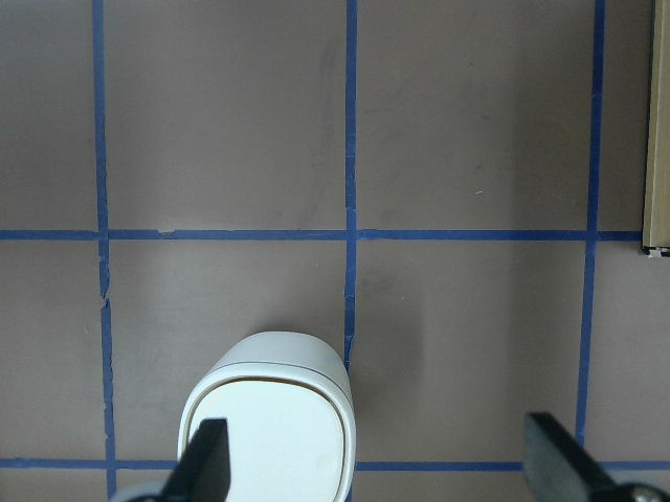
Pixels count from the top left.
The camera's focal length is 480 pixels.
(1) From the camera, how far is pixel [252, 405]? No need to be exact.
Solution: Measured from the camera, pixel [252, 405] is 35 cm away.
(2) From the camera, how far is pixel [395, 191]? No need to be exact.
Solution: Measured from the camera, pixel [395, 191] is 47 cm away.
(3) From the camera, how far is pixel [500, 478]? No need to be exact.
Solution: Measured from the camera, pixel [500, 478] is 50 cm away.
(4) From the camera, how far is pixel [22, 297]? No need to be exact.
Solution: Measured from the camera, pixel [22, 297] is 48 cm away.
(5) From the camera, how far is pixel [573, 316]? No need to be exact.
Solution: Measured from the camera, pixel [573, 316] is 48 cm away.
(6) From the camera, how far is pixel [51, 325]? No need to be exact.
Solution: Measured from the camera, pixel [51, 325] is 48 cm away.
